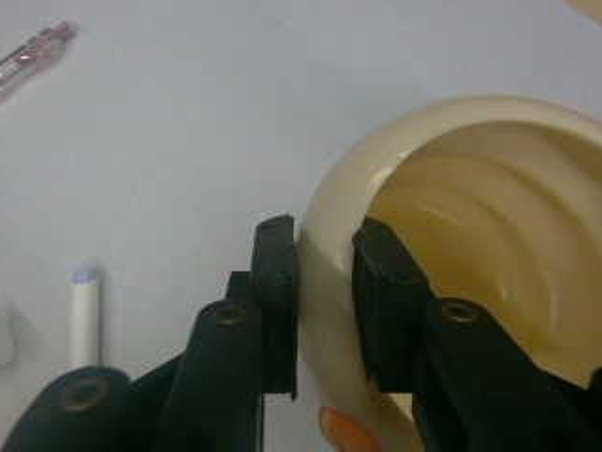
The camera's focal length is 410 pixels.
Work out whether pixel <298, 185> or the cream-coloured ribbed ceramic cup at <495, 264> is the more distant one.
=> pixel <298, 185>
